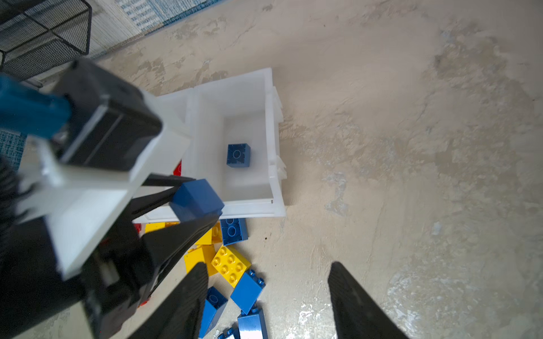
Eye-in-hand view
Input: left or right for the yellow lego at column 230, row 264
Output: left
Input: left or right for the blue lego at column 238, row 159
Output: left
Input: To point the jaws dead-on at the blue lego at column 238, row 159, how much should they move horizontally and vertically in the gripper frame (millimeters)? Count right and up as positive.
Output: [-49, -35]
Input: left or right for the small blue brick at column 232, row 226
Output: left
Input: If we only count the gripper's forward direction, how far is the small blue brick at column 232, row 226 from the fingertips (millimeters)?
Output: 154
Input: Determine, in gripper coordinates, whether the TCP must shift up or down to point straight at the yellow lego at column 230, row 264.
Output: down
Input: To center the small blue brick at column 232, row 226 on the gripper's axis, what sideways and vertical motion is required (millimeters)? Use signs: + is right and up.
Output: [-54, -110]
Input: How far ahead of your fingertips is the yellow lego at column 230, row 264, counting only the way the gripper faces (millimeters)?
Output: 123
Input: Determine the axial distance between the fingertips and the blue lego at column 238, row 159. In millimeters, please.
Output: 213
